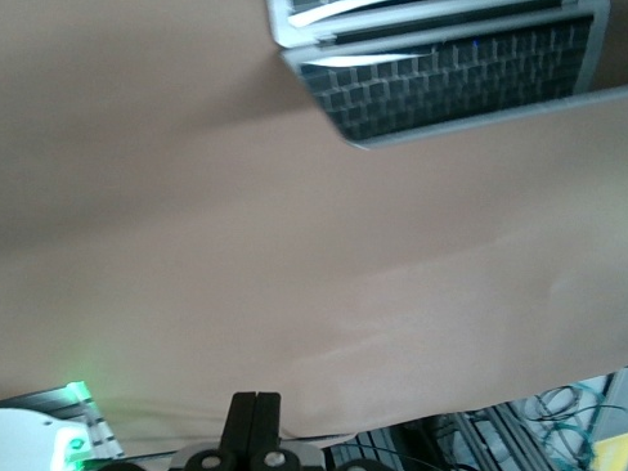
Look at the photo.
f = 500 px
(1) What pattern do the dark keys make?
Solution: a grid of rows
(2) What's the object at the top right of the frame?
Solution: an open laptop
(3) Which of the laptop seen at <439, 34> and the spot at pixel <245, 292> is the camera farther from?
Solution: spot at pixel <245, 292>
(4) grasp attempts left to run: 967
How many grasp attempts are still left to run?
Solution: There are 967 grasp attempts left to run.
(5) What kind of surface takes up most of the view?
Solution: It's a plain tan or brownish covering that looks like paper, with slight creases.
